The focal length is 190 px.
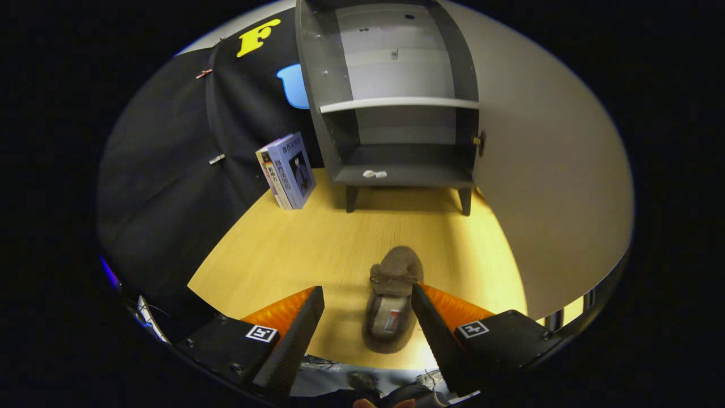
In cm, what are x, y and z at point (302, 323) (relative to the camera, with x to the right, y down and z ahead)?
(-3.9, 7.7, 8.7)

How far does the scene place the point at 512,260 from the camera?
316 millimetres

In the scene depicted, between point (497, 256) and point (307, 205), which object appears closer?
point (497, 256)

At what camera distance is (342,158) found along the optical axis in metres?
0.500

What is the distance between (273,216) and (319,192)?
19.6 cm

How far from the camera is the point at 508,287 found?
0.269 m

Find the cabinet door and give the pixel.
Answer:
(544, 170)

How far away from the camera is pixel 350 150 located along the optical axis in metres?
0.563

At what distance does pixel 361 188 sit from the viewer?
2.124 feet

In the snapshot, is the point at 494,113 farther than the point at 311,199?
No

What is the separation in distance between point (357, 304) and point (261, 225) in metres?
0.444

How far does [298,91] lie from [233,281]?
81.4 cm

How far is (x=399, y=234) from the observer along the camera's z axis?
0.449 metres

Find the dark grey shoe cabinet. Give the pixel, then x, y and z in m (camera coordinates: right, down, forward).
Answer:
(396, 102), at (0.057, -0.244, 0.303)

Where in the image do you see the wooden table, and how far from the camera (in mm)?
(283,249), 460 mm

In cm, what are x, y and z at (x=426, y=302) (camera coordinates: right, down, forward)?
(4.1, 7.2, 10.9)

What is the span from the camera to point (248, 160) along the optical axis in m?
0.745

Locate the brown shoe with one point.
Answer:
(392, 300)

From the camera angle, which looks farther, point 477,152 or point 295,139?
point 295,139

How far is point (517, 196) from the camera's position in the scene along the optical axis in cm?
18.4

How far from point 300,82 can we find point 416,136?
1.778 feet
